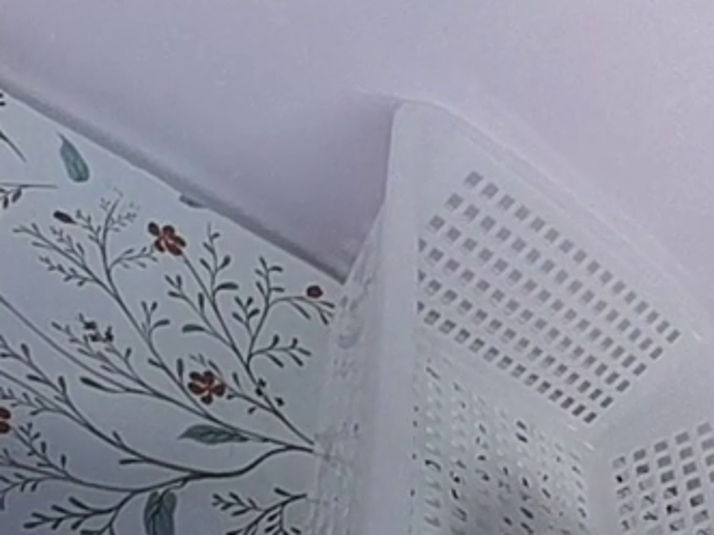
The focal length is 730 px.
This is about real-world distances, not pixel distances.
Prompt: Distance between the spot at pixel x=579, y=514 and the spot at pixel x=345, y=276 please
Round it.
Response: 19 centimeters

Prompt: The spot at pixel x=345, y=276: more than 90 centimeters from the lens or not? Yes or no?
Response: No

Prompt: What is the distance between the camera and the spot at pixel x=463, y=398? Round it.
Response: 38 centimeters

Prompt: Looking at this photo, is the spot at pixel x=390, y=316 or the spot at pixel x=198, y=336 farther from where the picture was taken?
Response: The spot at pixel x=198, y=336

